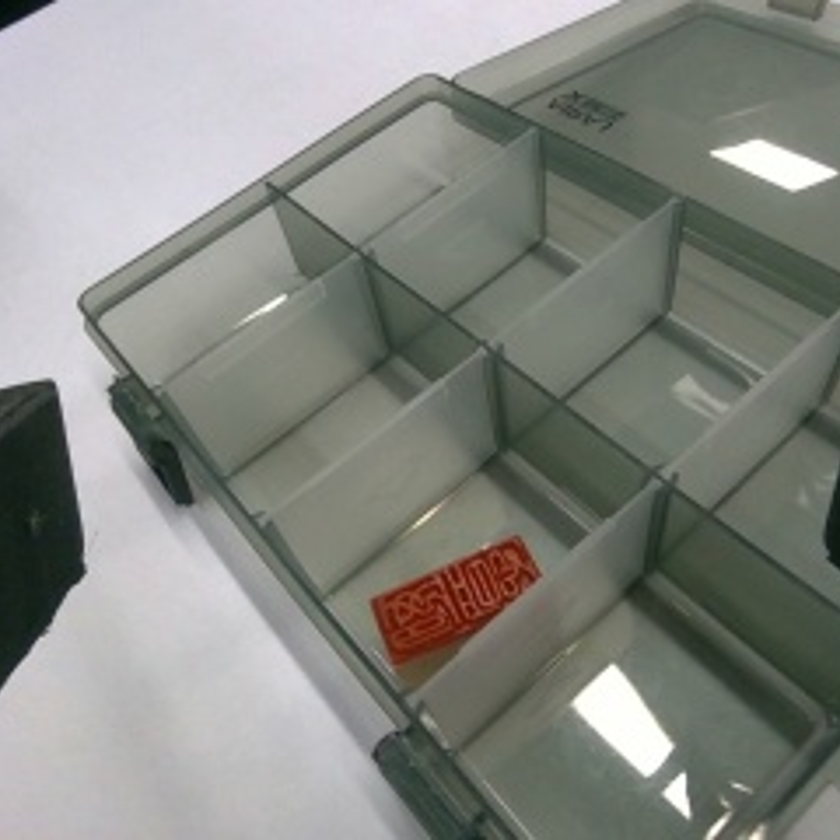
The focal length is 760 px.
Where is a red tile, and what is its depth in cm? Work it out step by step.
Position in the image: (456, 596)
Endpoints: (382, 633), (532, 566)
Span in pixels = sqrt((532 - 382)^2 + (633 - 566)^2) = 164 px
Real span: about 3.3 cm
Depth = focal length * real span / span in pixels = 760 * 3.3 / 164 = 15.3 cm
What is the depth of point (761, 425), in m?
0.165
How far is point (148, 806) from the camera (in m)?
0.168
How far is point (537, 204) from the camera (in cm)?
23.0
